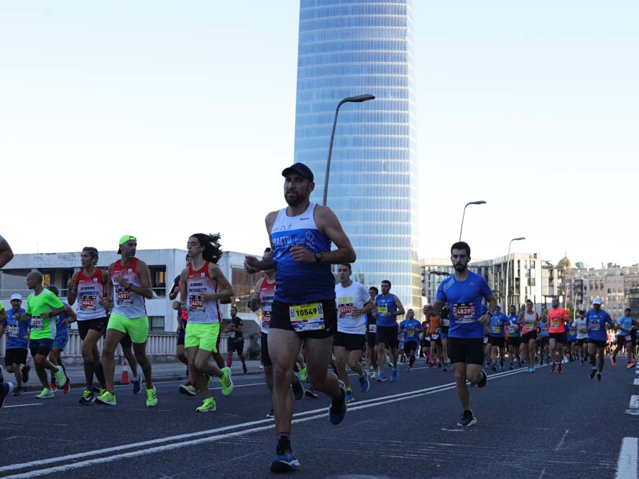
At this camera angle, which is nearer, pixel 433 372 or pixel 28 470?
pixel 28 470

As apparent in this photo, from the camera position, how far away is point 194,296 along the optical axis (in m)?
11.2

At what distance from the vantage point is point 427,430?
29.2ft

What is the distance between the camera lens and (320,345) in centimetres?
647

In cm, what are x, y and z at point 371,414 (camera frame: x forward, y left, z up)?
(1053, -59, -200)

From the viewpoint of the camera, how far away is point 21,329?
15.1m

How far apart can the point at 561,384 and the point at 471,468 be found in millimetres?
13011

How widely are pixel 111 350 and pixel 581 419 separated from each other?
5.54 m

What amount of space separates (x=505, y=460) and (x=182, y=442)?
2564 mm

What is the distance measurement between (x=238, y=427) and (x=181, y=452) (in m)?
2.00

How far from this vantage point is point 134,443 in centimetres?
731

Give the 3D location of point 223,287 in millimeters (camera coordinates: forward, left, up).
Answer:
(11206, 1160, -584)

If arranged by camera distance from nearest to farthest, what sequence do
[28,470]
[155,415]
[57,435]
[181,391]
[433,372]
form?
1. [28,470]
2. [57,435]
3. [155,415]
4. [181,391]
5. [433,372]

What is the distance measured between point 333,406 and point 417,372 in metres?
19.1

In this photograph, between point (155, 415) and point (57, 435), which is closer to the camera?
point (57, 435)

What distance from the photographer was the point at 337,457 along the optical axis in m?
6.71

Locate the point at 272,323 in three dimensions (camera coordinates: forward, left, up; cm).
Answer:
(657, 33, -60)

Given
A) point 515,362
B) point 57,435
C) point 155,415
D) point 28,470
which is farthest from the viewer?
point 515,362

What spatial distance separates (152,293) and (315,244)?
531 cm

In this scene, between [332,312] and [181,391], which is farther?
[181,391]

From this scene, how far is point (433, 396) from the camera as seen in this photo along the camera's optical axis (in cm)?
1406

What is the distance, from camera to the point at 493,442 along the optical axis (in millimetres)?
8074

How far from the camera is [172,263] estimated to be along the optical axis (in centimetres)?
6338
